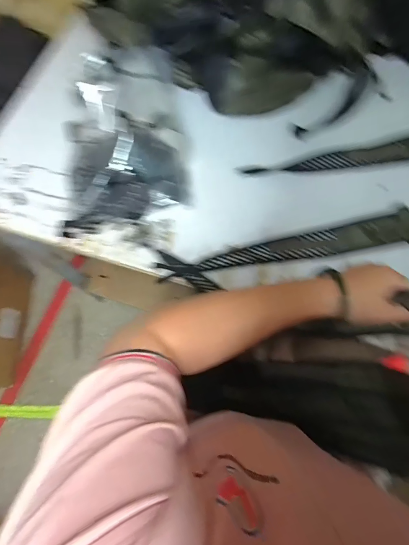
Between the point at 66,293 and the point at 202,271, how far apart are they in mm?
890

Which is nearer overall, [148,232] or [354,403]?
[354,403]

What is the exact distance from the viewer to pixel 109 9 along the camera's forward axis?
2.085 feet

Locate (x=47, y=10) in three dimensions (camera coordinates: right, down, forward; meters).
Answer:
(-0.509, -0.852, 1.029)

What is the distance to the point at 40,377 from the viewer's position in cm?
121.9

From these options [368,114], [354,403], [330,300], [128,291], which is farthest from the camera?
[128,291]

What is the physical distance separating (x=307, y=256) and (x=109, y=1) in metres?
0.629

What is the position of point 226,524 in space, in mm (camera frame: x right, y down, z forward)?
(13, 156, 207)

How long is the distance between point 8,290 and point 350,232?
1.121 meters

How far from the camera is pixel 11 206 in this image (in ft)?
2.127

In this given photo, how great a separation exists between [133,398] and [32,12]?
1.318m

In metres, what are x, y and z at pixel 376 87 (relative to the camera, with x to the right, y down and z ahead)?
(0.362, -0.390, 0.669)

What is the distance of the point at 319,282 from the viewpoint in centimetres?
35.8

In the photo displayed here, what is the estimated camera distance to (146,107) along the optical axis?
2.017 feet

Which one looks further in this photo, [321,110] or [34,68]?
[34,68]

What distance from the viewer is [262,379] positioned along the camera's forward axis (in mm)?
545

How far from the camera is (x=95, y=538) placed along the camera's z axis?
0.174 metres

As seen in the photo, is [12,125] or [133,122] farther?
[12,125]

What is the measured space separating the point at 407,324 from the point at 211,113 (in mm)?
541

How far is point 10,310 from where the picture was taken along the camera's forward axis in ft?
3.833

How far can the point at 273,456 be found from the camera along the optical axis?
1.114ft

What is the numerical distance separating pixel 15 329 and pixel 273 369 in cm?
104.7

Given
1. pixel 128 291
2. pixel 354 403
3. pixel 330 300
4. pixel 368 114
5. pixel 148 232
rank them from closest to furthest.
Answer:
1. pixel 330 300
2. pixel 354 403
3. pixel 148 232
4. pixel 368 114
5. pixel 128 291
